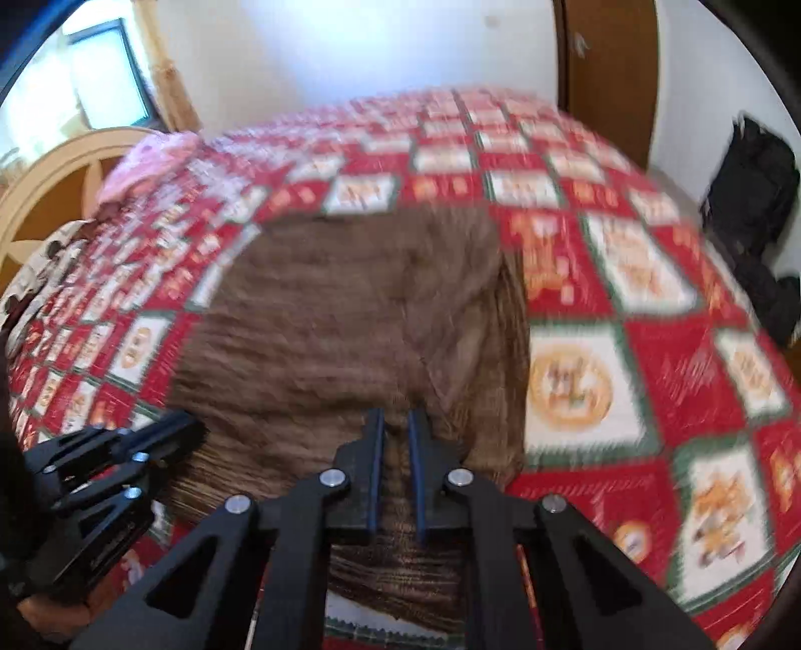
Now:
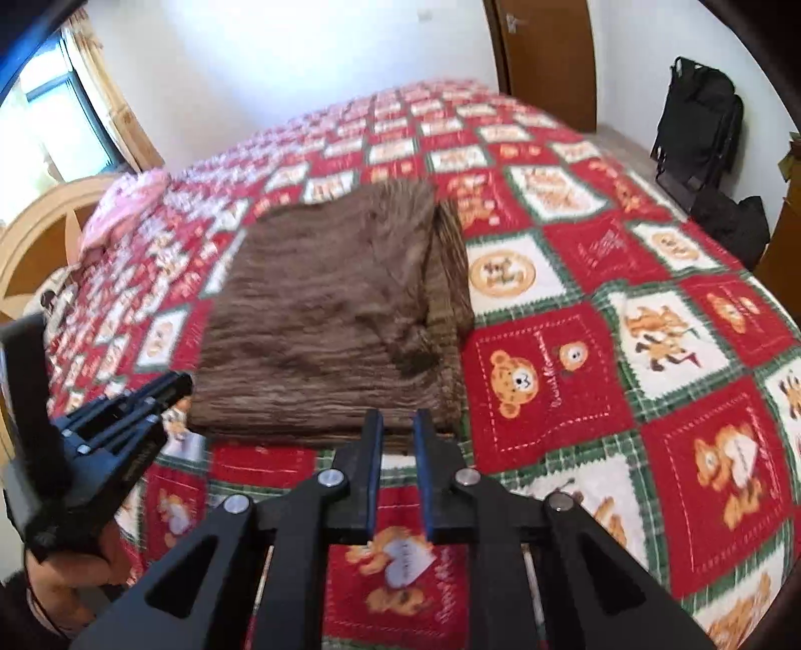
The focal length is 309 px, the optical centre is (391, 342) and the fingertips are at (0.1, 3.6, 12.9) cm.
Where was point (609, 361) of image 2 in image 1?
[664, 554]
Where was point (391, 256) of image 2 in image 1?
[430, 334]
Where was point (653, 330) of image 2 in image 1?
[717, 510]
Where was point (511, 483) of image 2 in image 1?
out of view
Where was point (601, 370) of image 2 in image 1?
[653, 565]
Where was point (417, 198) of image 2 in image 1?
[478, 245]
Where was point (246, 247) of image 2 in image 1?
[242, 262]
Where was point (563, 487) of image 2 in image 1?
out of view
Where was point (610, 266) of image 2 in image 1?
[698, 406]
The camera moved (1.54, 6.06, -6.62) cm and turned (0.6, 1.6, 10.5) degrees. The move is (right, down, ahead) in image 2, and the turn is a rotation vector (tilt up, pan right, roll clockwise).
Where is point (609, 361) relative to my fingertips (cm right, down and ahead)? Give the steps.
In image 1: (664, 554)
Lens distortion: too large to triangulate
Depth by eye ≈ 13.6 cm
Right of the camera ≈ 11.7 cm
Down from the camera ≈ 1.0 cm
Offset = (right, down, depth) - fingertips = (11.7, 1.0, 13.6) - (0.1, 3.6, 12.9) = (11.6, -2.6, 0.7) cm
Between the fingers? no
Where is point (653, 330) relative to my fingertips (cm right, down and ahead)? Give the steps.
In image 1: (717, 510)
Lens distortion: too large to triangulate
Depth by eye ≈ 13.4 cm
Right of the camera ≈ 15.6 cm
Down from the camera ≈ -0.7 cm
Offset = (right, down, depth) - fingertips = (15.6, -0.7, 13.4) - (0.1, 3.6, 12.9) = (15.5, -4.3, 0.5) cm
Between the fingers? no
